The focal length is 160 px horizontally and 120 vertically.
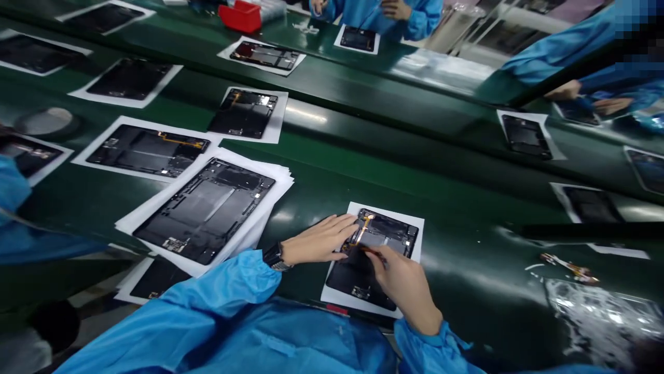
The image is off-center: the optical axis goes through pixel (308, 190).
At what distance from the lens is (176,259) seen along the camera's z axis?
0.914ft

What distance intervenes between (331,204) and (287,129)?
33.0cm

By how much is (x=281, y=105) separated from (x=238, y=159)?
31.6 centimetres

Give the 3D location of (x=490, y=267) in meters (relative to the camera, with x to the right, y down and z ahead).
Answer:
(0.442, 0.249, 0.390)

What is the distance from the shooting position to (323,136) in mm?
484

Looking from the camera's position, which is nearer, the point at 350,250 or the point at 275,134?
the point at 350,250

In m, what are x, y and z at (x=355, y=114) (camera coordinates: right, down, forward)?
(0.161, -0.345, 0.551)

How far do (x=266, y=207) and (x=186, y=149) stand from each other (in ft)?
1.01

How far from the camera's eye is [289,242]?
0.987ft

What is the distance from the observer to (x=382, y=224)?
39.3 cm

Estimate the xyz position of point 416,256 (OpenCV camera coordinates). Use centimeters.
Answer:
(25.1, 20.4, 37.3)

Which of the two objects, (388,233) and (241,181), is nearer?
(241,181)

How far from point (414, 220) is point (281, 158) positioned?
404 millimetres

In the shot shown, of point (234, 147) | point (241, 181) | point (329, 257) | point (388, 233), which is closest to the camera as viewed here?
point (329, 257)

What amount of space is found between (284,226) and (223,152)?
0.27 m

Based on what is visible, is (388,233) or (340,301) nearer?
(340,301)

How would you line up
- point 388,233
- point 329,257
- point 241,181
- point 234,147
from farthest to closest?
point 234,147 → point 388,233 → point 241,181 → point 329,257

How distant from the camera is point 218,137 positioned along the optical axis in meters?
0.45

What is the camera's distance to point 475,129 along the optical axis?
1.980 ft

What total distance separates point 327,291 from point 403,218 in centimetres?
28.1

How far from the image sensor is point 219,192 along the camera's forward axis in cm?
33.1

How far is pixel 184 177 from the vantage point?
0.33 m

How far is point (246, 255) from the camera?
29.6cm
